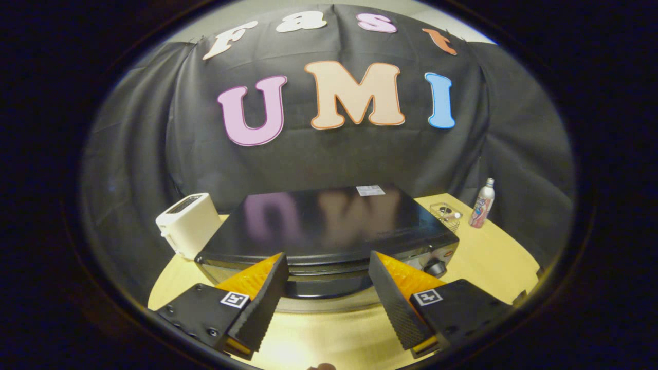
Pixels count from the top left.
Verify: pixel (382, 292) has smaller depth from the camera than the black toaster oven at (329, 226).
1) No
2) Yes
2
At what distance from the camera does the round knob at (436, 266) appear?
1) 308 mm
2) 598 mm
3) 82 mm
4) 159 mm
4
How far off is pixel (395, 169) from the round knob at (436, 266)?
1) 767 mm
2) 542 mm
2
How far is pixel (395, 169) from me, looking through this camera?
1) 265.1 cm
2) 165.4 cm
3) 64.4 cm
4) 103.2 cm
3
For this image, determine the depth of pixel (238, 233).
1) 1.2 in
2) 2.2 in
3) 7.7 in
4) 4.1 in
3
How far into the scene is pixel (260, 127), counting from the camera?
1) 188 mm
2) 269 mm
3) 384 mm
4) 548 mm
4
